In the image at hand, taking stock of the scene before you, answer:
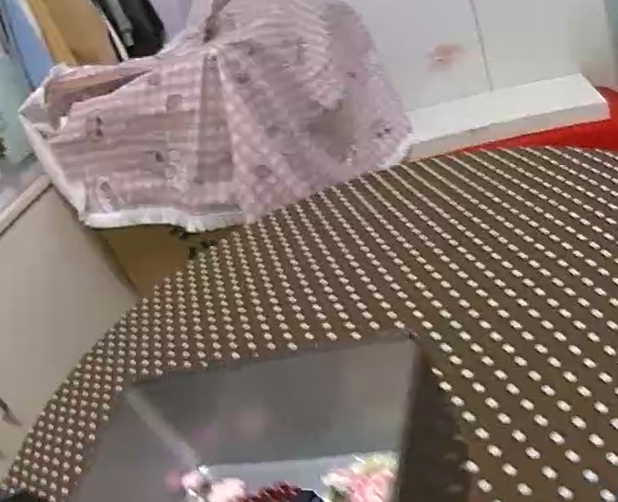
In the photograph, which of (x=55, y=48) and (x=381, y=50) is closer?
(x=55, y=48)

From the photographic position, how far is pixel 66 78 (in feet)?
3.621

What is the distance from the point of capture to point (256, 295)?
41.2 cm

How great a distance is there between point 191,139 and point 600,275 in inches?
32.82

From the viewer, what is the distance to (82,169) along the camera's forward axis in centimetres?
110.1

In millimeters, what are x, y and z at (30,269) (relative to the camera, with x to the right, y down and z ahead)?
(-548, 9, 1018)

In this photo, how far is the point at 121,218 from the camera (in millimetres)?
1109

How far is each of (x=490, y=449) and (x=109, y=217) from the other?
102.7 centimetres

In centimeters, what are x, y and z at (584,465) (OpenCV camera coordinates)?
(10.5, 8.2, 18.9)

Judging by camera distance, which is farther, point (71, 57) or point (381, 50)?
point (381, 50)

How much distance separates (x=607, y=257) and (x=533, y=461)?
141 millimetres

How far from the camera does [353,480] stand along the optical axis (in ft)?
0.706

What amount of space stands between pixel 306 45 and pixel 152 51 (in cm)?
52.0

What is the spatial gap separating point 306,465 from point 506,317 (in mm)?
127

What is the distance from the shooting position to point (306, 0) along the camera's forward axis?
4.405 ft

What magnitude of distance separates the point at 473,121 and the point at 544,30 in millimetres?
393

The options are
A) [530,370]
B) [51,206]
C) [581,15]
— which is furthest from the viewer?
[581,15]

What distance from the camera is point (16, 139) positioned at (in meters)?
1.120

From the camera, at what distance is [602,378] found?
22.1cm

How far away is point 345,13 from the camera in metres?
1.416

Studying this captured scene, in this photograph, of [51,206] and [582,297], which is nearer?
[582,297]

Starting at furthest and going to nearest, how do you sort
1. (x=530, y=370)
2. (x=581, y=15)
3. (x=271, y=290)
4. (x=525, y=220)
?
1. (x=581, y=15)
2. (x=271, y=290)
3. (x=525, y=220)
4. (x=530, y=370)

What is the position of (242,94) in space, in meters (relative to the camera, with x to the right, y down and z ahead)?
(-0.126, -0.274, 0.975)
